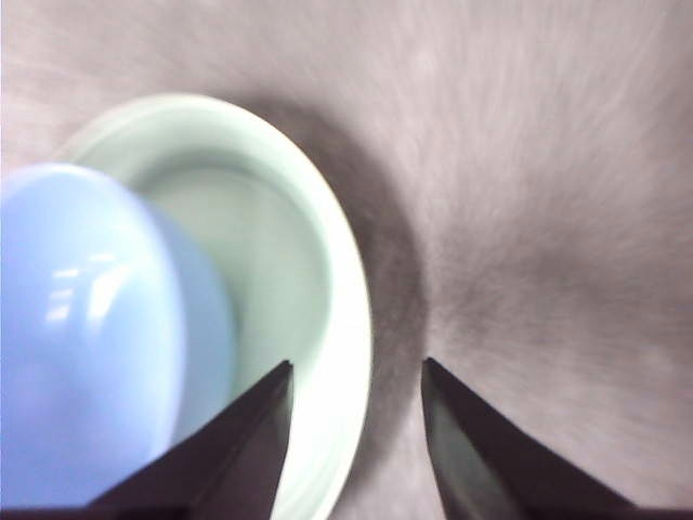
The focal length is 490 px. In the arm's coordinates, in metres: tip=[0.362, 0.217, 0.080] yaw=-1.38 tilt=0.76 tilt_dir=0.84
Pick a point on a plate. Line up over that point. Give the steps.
Plate: at (227, 176)
Where the gripper would land: (433, 372)
Error right in the picture: about -0.090 m
Error up in the picture: about 0.085 m
Picture right, in the arm's axes = (cos(yaw), sin(yaw)) = (cos(-1.38), sin(-1.38)) = (0.190, -0.982)
Picture up, in the arm's axes = (-sin(yaw), cos(yaw)) = (0.982, 0.190)
Move = error right * picture right + error up * picture up = -0.090 * (0.190, -0.982) + 0.085 * (0.982, 0.190) = (0.066, 0.105) m
Target = tip + move = (0.362, 0.217) + (0.066, 0.105) = (0.428, 0.322) m
Distance to move = sqrt(0.066^2 + 0.105^2) = 0.124 m
Lined up before the move (within 0.02 m)? 0.124 >= 0.02, so no
